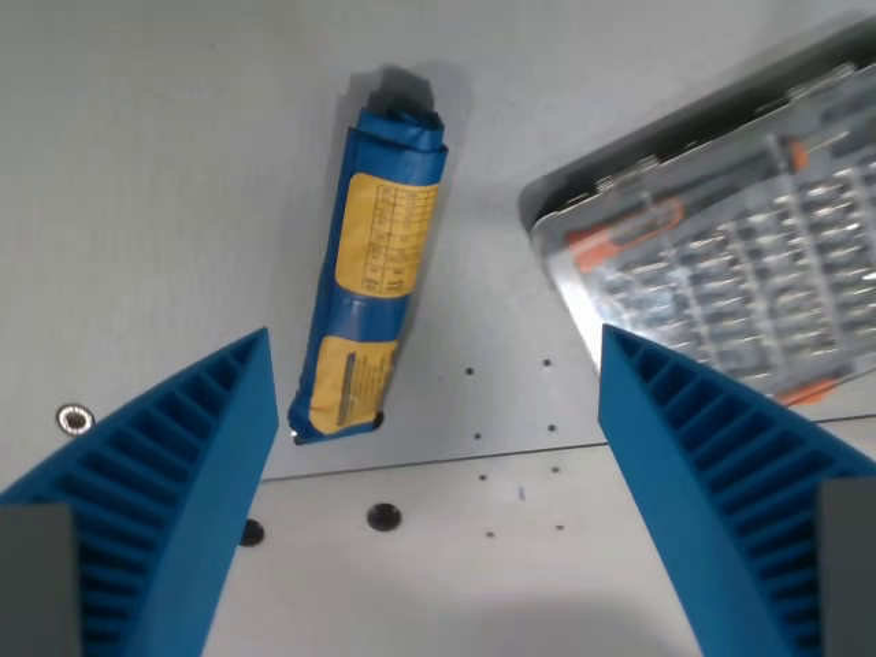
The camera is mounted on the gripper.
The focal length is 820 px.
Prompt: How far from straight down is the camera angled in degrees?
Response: 26

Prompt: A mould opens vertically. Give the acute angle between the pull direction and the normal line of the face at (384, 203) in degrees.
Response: 3

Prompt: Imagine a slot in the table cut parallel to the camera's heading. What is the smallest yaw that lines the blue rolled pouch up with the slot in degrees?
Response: 16

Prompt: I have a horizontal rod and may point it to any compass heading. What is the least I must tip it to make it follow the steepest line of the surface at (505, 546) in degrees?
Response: 0

